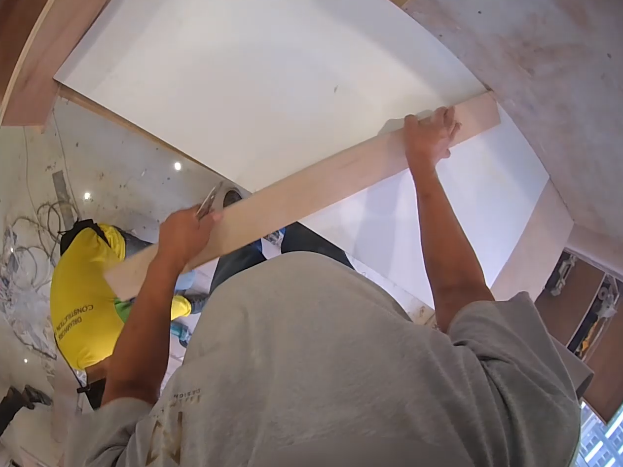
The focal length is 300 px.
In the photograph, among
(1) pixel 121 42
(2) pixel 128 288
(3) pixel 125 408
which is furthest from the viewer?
(2) pixel 128 288

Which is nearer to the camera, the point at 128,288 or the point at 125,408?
the point at 125,408

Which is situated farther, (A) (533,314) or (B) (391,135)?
(B) (391,135)

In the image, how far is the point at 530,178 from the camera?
62.6 cm

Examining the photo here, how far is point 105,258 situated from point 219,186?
0.68 m

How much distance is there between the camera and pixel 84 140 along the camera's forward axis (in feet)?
3.53

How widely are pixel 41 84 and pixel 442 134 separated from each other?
29.95 inches

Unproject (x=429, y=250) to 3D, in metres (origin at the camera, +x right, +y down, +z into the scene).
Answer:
(0.187, 0.027, 0.454)

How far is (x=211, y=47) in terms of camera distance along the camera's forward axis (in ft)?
1.52

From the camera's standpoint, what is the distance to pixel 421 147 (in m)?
0.48

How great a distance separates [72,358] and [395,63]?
120.5cm

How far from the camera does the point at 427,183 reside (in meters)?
0.47

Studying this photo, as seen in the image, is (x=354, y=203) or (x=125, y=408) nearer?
(x=125, y=408)

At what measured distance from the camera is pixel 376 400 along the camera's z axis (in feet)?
0.65

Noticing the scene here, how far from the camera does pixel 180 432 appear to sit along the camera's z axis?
182 millimetres

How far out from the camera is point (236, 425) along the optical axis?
18.8cm

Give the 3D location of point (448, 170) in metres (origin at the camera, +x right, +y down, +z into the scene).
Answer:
(0.304, -0.133, 0.607)

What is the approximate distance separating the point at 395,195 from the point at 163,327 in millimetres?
493

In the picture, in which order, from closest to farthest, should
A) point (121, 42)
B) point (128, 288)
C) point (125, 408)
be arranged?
1. point (125, 408)
2. point (121, 42)
3. point (128, 288)

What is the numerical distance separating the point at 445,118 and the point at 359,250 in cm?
31.7

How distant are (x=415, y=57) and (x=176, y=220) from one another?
0.57m

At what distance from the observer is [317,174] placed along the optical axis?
1.837 ft

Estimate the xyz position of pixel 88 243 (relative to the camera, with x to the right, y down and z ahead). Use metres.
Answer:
(-0.785, 0.041, 0.868)
